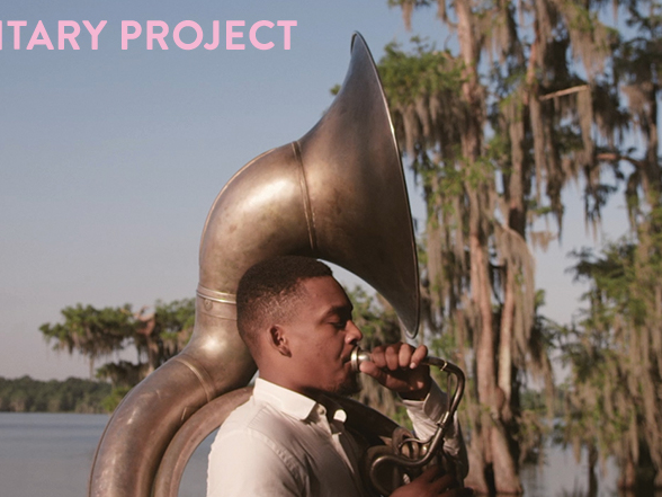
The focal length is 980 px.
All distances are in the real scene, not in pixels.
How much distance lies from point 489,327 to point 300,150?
15672 millimetres

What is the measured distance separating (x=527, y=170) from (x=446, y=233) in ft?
8.00

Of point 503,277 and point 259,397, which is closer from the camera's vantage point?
point 259,397

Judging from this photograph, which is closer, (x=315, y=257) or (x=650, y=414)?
(x=315, y=257)

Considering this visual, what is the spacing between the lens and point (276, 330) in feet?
6.61

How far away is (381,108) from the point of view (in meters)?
2.59

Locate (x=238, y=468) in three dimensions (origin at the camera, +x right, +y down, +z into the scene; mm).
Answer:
(-170, 402, 1780)

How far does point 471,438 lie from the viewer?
18.1m

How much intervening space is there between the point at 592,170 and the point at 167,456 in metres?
17.9

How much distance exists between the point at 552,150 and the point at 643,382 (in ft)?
15.4

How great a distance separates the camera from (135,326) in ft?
60.1

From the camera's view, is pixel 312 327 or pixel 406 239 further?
pixel 406 239

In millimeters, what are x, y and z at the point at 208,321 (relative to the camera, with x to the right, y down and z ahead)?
(-348, 209, 2770)

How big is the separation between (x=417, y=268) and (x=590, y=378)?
16697 mm

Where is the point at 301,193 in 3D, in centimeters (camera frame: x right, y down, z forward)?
(-8, -15, 272)

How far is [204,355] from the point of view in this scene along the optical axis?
8.93 feet

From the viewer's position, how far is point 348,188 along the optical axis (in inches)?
106

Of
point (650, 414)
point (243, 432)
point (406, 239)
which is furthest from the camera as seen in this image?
point (650, 414)

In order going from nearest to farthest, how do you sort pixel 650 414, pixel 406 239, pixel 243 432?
pixel 243 432 < pixel 406 239 < pixel 650 414

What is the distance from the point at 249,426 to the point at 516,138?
17329 millimetres

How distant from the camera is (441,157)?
18734 millimetres

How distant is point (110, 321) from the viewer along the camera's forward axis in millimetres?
18372

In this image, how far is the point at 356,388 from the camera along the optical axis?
2.04 m
